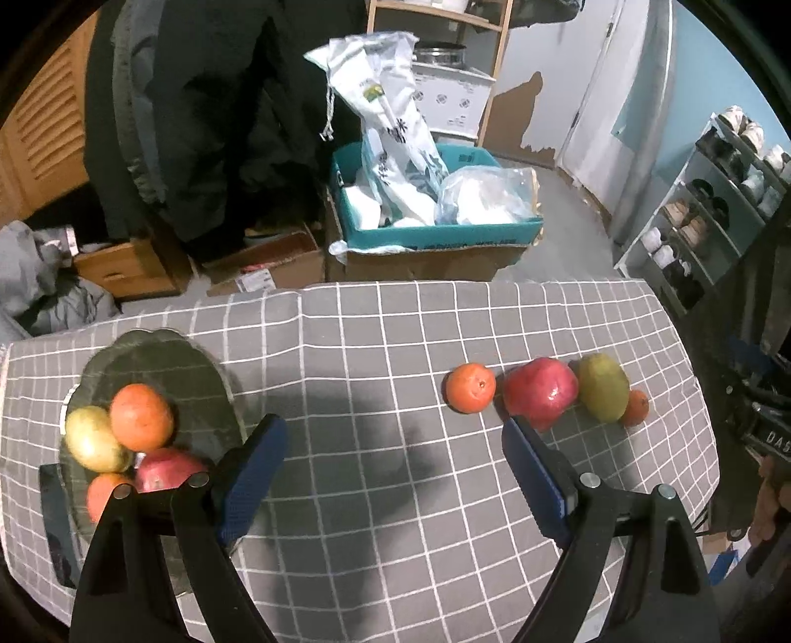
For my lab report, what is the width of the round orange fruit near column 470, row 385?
Maybe 45 mm.
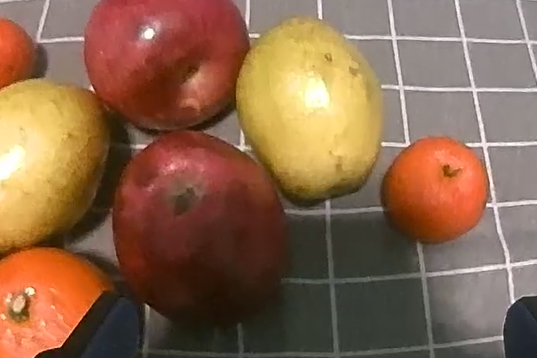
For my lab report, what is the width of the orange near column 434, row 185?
Maybe 43 mm.
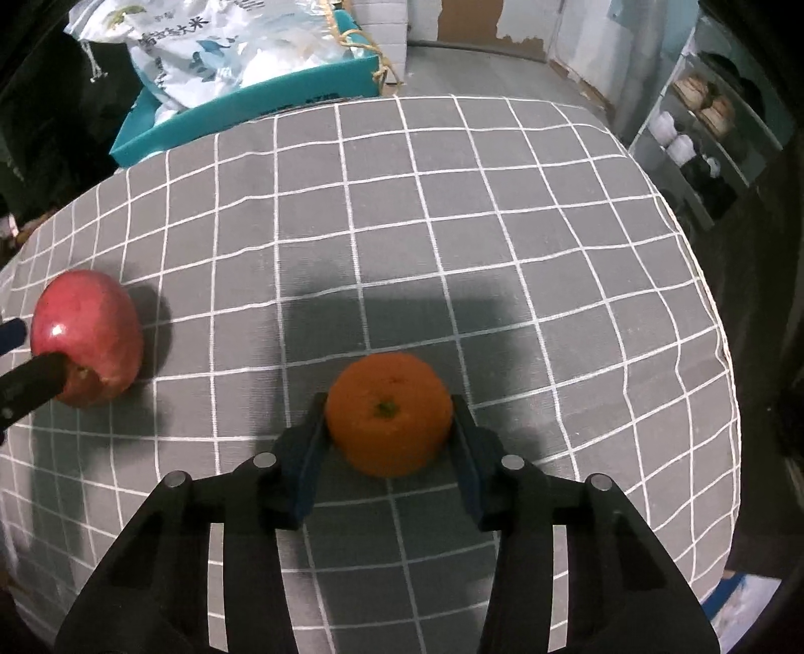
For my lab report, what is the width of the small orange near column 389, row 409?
Maybe 39 mm.
